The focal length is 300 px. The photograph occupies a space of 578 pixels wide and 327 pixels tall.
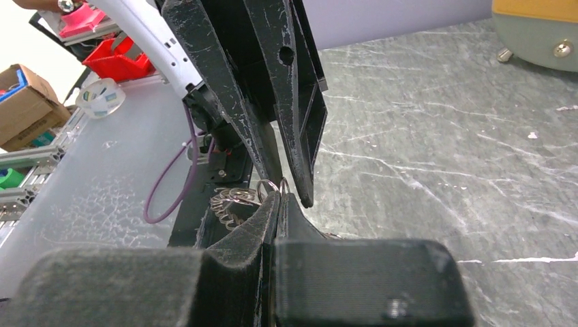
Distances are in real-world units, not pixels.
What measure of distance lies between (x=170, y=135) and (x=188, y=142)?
0.065 meters

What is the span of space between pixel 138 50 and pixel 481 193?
3.071 feet

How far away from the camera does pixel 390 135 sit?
48.9 centimetres

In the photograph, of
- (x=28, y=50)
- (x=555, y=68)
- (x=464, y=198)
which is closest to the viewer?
(x=464, y=198)

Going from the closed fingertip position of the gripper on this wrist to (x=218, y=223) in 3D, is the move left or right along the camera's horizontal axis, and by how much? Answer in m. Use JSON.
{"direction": "left", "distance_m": 0.115}

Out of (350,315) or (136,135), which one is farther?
(136,135)

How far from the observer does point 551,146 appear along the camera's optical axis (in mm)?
407

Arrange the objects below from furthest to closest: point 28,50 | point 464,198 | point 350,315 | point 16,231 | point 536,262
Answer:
point 28,50, point 16,231, point 464,198, point 536,262, point 350,315

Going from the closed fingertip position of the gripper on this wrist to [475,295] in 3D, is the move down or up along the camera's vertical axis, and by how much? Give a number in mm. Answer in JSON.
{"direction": "down", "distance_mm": 129}

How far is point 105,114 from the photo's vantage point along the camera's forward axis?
767mm

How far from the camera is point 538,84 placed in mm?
476

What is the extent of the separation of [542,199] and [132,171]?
2.249ft

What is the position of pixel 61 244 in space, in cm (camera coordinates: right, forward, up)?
(-42.4, 53.1, -14.9)

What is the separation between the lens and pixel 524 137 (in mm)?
425

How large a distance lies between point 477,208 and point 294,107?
340 mm

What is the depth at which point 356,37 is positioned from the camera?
0.687 m

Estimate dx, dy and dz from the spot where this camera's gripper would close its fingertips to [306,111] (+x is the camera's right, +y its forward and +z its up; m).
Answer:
(0.013, 0.024, 0.048)

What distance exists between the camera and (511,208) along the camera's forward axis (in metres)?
0.371

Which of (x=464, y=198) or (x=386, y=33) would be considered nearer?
(x=464, y=198)

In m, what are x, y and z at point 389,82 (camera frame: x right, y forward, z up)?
(0.184, 0.570, 0.155)

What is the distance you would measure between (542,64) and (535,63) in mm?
12

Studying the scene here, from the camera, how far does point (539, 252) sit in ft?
1.094

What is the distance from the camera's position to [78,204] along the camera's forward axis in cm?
58.6

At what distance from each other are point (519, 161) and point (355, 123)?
24.6cm

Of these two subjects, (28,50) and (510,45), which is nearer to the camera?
(510,45)

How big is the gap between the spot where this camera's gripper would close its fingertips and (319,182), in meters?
0.324

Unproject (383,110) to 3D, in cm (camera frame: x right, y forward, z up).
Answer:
(15.9, 52.8, 9.2)
